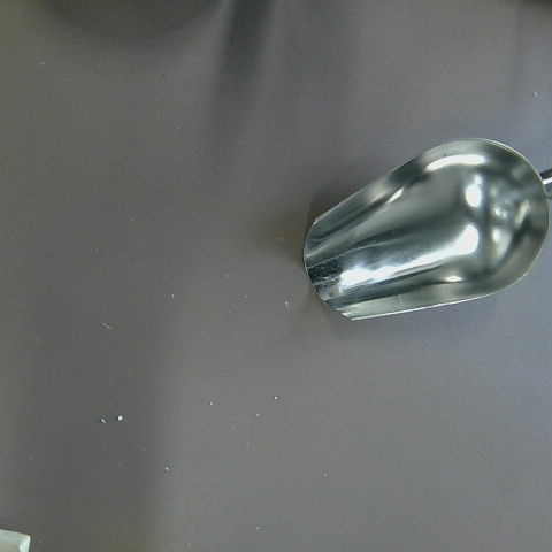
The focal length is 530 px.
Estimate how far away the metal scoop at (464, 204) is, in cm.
33.2
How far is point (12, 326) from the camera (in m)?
0.344
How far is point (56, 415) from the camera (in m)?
0.345
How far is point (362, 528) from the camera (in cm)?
35.9
